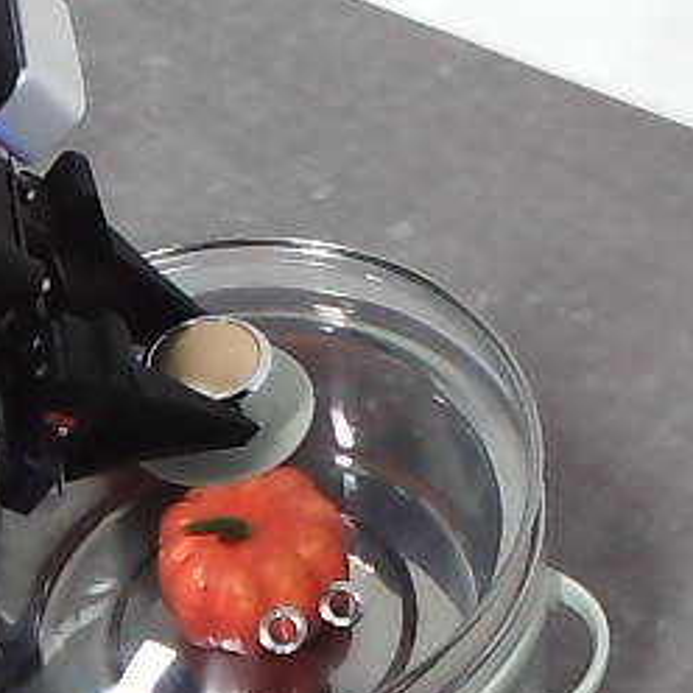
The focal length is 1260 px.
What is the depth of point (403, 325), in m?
0.548
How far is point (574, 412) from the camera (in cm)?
70.3
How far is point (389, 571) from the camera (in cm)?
59.2
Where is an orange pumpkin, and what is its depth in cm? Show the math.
Position in the image: (247, 546)
Opposite edges: (160, 586), (344, 540)
Size in pixels = √((344 - 160)² + (586 - 540)²) = 190 px
Physical size ≈ 7.7 cm
Distance from the camera = focal length · physical size / size in pixels = 1260 · 7.7 / 190 = 51.1 cm
